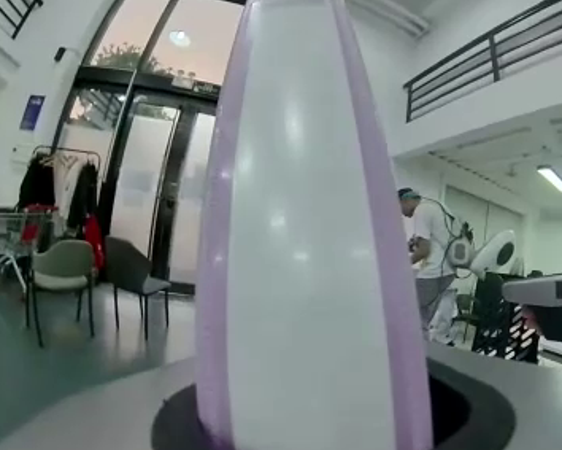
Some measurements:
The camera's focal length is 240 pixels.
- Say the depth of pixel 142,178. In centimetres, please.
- Approximately 288.4 centimetres.
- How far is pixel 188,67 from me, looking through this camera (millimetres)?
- Roughly 2942 millimetres.
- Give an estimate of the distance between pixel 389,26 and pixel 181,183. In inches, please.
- Roughly 167.0 inches in a straight line.
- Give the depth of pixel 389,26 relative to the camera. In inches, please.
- I'd estimate 123.6 inches.
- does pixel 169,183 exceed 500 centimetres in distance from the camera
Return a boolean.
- false
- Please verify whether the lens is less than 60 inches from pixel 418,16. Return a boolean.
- false
